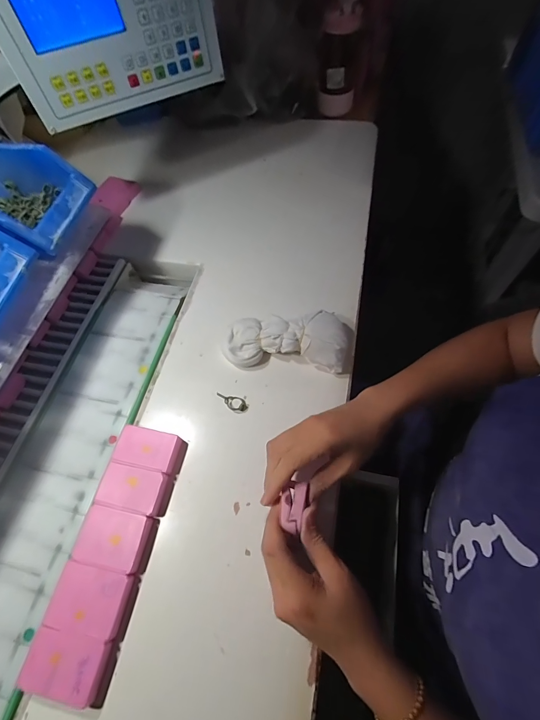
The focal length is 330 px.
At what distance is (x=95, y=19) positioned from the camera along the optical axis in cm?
37.3

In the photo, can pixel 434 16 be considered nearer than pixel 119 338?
No

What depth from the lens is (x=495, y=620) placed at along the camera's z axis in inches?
9.15

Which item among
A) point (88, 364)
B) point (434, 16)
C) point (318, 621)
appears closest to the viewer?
point (318, 621)

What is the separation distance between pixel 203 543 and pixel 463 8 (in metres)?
0.966

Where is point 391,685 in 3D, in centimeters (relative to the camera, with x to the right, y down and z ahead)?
(9.2, 24.7, 25.0)

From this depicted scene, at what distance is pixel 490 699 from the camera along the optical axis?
21.8 centimetres

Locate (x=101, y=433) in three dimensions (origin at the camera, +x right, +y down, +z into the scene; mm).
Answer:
(-207, 90, 404)

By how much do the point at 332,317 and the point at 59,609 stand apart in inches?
16.67

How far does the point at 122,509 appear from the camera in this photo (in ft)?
1.156

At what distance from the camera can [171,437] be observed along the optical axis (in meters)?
0.392

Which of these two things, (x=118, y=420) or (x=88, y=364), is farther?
(x=88, y=364)

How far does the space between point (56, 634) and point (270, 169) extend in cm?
72.2

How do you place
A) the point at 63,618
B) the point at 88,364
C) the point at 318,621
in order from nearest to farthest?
the point at 318,621, the point at 63,618, the point at 88,364

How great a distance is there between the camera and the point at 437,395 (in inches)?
13.97

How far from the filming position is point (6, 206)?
0.442m

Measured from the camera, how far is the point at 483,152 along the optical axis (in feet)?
2.987

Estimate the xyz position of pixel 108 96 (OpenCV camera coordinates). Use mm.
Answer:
(-208, -340, 424)

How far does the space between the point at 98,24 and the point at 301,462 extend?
531 millimetres

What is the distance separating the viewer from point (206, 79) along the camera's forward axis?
446mm

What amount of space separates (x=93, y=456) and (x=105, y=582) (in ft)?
0.437

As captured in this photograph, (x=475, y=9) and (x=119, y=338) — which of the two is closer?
(x=119, y=338)

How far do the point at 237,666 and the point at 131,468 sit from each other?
0.215 metres
